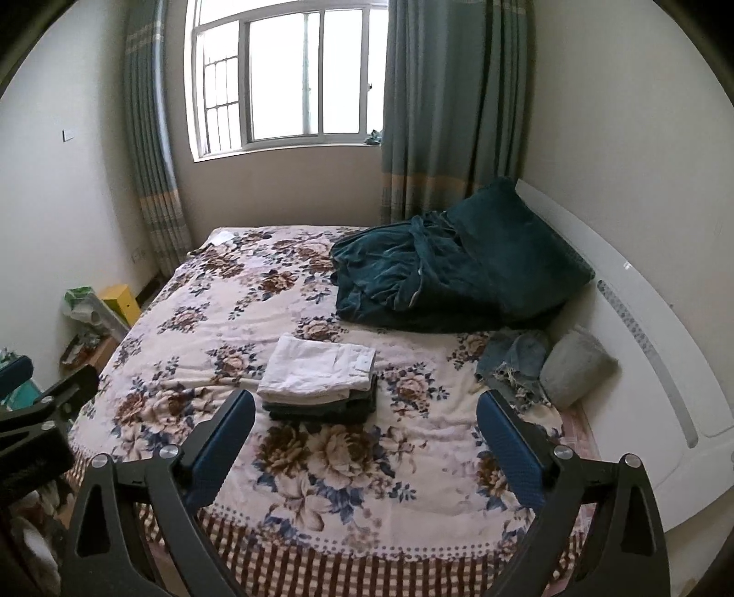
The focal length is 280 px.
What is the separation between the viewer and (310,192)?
5.581 feet

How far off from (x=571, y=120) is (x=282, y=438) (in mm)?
1709

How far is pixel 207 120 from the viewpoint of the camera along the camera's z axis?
59.50 inches

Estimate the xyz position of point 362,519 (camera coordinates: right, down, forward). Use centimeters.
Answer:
(-0.4, 47.2, 52.3)

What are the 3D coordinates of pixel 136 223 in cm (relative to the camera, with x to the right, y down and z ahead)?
(-180.9, -70.7, 163.3)

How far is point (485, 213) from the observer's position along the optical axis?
109.3 cm

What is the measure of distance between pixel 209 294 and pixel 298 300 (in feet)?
1.396

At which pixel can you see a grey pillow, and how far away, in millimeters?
[576,368], 703 millimeters

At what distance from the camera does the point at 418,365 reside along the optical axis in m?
0.888

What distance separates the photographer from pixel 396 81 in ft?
3.744

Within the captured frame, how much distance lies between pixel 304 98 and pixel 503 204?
139.0cm

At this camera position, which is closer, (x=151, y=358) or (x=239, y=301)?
(x=151, y=358)

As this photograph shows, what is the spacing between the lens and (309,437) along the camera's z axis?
2.247ft

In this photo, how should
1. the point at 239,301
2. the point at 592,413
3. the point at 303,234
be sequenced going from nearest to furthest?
the point at 592,413
the point at 239,301
the point at 303,234

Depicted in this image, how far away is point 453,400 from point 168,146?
2.284m

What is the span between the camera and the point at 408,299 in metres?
0.938

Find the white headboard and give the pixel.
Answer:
(652, 322)

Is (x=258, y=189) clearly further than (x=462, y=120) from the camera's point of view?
Yes

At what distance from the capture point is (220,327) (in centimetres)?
97.8
